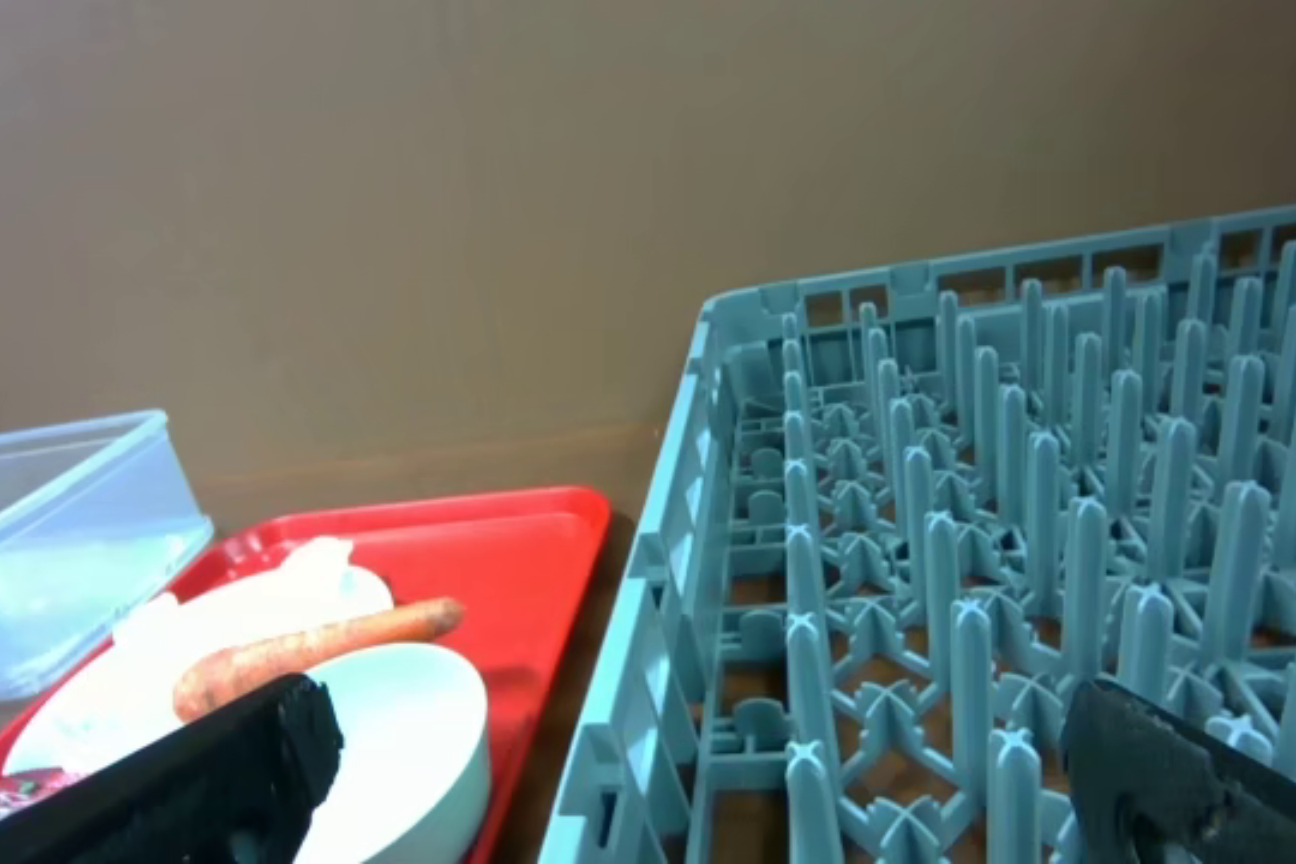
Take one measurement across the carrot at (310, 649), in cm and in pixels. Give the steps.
Physical size ≈ 14.0 cm
Endpoints: (173, 696), (455, 601)
Size in the image = √((455 - 173)² + (696 - 601)²) = 298 px
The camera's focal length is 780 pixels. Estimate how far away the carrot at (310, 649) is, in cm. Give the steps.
Distance = focal length × physical size / size in the image = 780 × 14.0 / 298 = 36.6 cm
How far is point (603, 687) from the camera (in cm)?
22.8
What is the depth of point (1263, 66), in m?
0.492
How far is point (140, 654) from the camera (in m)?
0.421
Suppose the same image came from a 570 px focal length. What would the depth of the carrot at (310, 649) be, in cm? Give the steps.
Distance = focal length × physical size / size in the image = 570 × 14.0 / 298 = 26.8 cm
